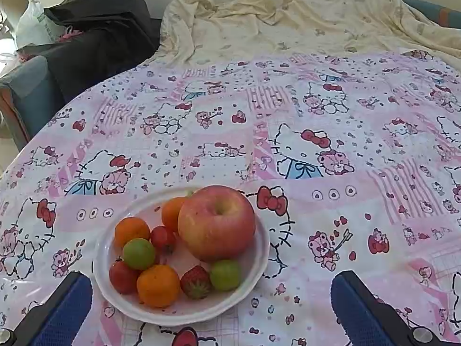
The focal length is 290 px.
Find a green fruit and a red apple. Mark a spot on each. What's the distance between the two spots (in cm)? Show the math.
Green fruit: at (140, 253), depth ≈ 28.3 cm
Red apple: at (216, 219), depth ≈ 28.4 cm
Difference in the image plane ≈ 8.4 cm
Depth difference = 28.4 - 28.3 = 0.1 cm
Distance = √(difference in the image plane² + depth difference²) = √(8.4² + 0.1²) = 8.4 cm
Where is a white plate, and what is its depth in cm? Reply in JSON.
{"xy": [187, 311], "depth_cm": 27.0}
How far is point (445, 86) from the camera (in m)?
0.526
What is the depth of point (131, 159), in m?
0.472
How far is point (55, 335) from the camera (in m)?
0.078
